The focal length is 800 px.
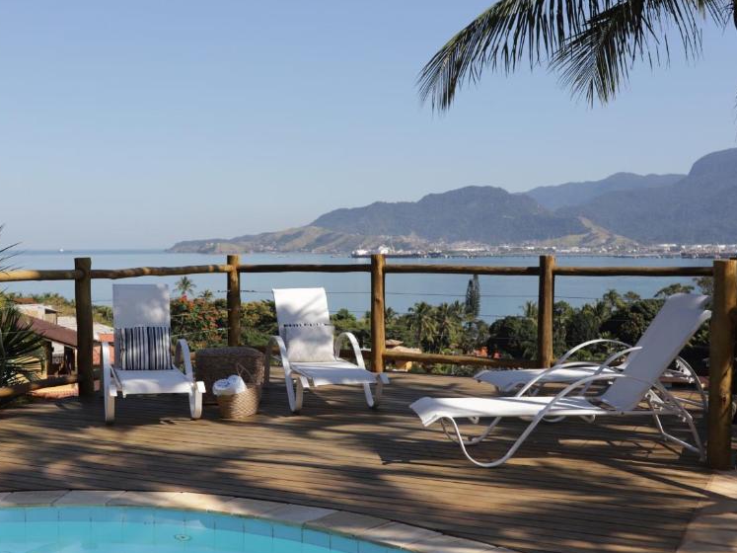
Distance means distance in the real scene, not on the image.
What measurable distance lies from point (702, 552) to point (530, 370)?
2.57 m

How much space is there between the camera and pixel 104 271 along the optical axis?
20.8 ft

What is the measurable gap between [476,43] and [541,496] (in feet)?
19.2

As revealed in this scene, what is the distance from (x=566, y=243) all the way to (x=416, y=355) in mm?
72001

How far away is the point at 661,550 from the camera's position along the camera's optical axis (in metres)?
3.18

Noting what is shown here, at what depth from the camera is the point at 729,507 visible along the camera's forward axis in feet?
12.2

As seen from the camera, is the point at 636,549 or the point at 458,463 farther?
the point at 458,463

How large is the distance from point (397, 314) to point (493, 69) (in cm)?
4485

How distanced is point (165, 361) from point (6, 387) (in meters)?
1.14

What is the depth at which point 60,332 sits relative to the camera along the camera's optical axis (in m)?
22.9

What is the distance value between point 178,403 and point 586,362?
317 cm

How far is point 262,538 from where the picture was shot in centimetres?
354

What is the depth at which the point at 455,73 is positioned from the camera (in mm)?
8812

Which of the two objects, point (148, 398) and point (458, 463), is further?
point (148, 398)

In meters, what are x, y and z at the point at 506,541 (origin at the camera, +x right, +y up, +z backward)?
(0.57, -1.09, -3.27)

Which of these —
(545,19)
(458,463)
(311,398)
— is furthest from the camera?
(545,19)

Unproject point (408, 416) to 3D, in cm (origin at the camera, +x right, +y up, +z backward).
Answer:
(29, -101, -578)

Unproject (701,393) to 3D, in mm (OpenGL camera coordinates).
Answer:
(1984, -696, -4752)

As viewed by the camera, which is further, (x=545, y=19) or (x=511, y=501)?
(x=545, y=19)

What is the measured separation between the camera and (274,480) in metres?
4.16

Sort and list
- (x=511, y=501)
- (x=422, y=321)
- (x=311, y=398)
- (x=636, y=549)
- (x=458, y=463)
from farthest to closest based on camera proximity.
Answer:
(x=422, y=321)
(x=311, y=398)
(x=458, y=463)
(x=511, y=501)
(x=636, y=549)

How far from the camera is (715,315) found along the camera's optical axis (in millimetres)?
4281

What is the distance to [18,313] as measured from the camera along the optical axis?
6403mm
